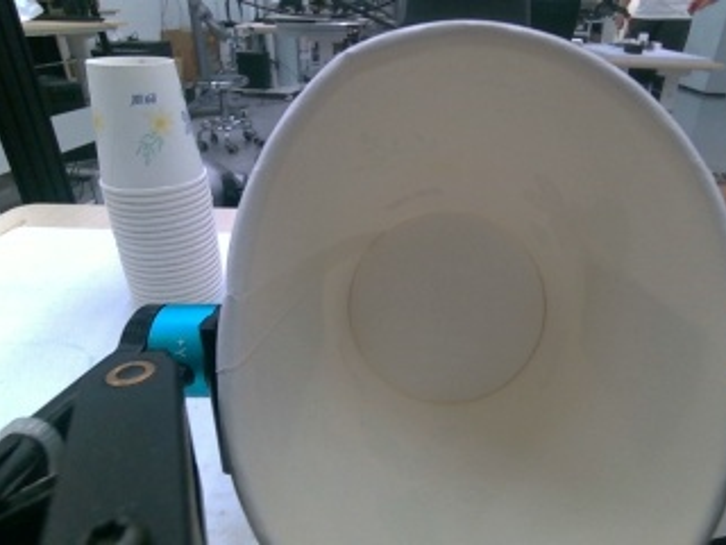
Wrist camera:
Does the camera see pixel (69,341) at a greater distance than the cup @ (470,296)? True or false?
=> true
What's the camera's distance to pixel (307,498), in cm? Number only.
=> 8.0
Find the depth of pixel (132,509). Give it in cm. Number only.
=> 5.0
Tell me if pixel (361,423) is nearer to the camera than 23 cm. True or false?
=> true
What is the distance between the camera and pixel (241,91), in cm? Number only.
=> 378.8
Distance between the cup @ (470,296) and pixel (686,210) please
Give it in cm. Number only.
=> 4.9
